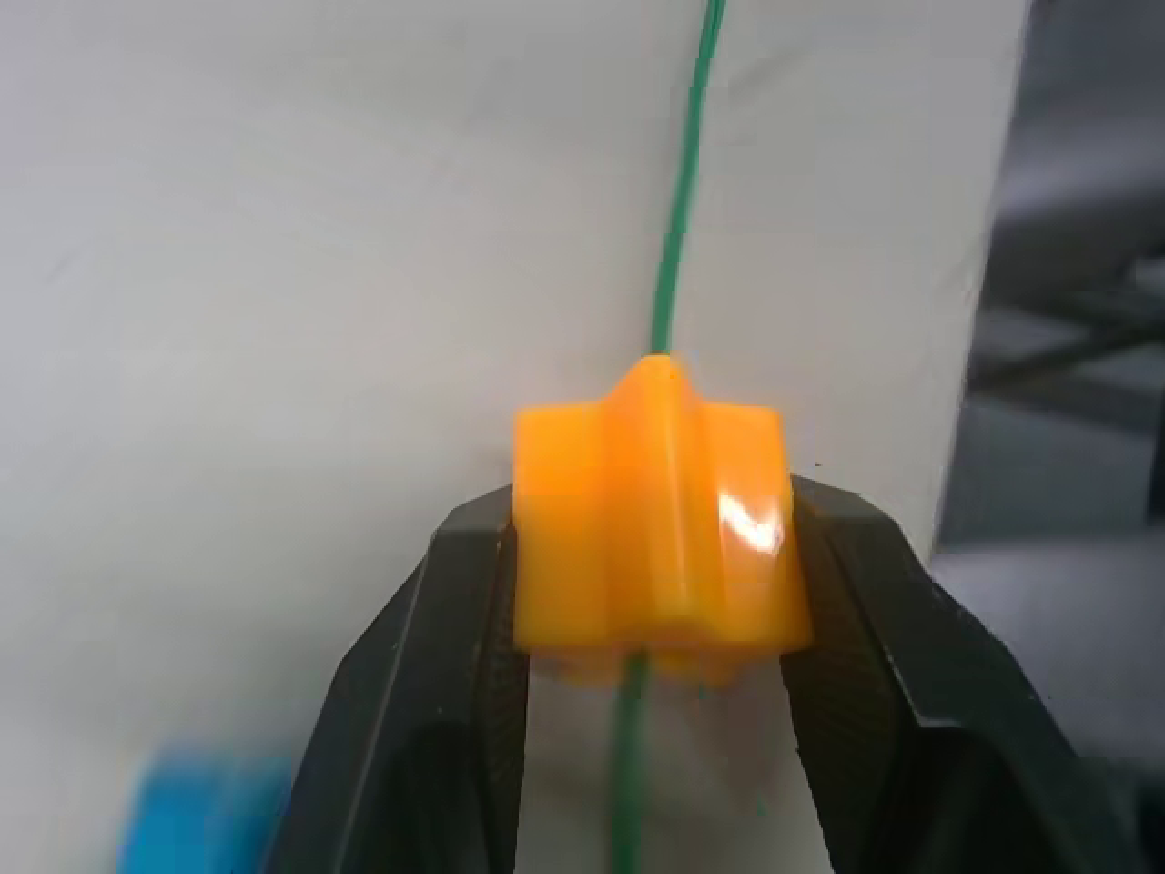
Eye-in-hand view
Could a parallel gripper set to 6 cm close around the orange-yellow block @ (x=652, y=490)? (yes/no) Yes
